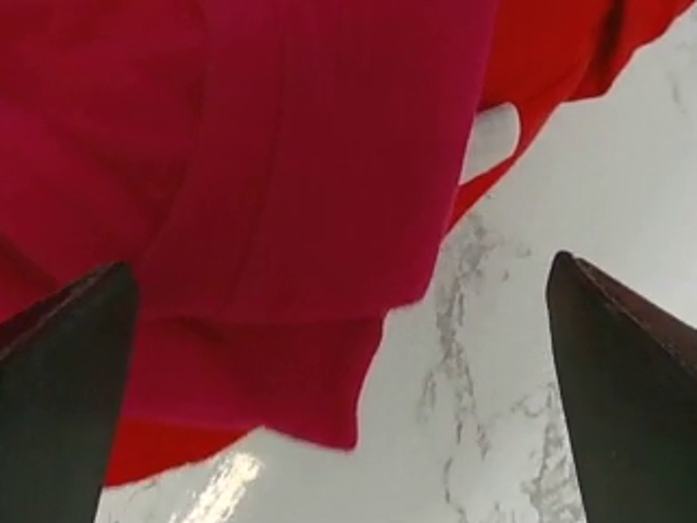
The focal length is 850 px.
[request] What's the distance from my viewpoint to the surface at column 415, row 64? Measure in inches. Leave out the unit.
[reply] 7.1
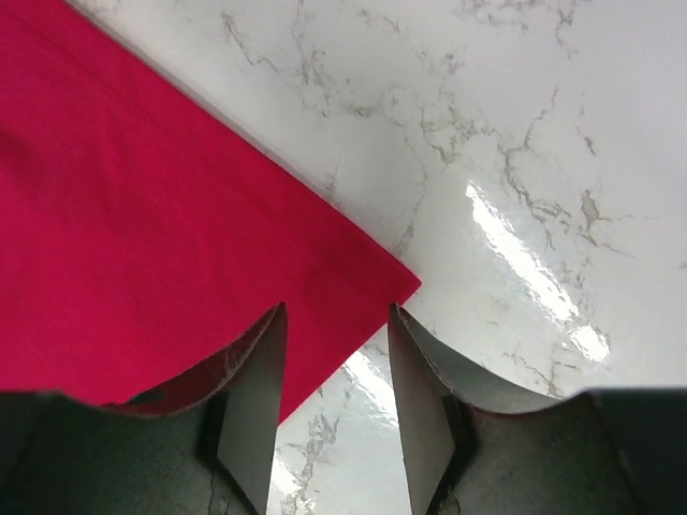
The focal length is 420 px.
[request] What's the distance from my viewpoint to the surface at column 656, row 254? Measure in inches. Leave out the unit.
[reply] 5.7
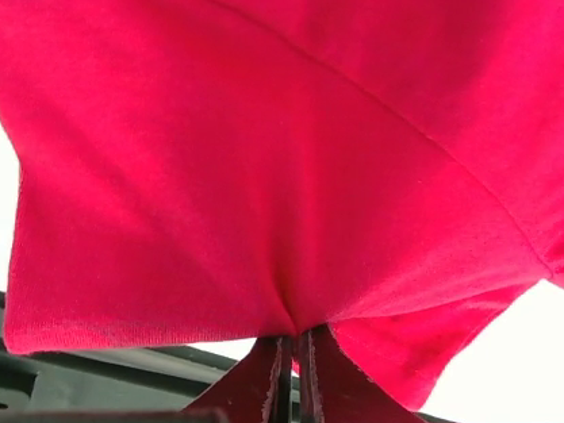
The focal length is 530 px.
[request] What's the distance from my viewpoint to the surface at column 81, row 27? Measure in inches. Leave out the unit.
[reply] 4.9
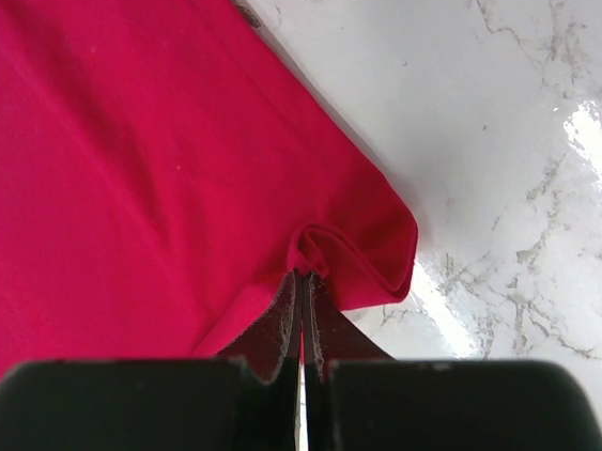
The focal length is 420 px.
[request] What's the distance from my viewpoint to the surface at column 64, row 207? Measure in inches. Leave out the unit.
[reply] 10.8
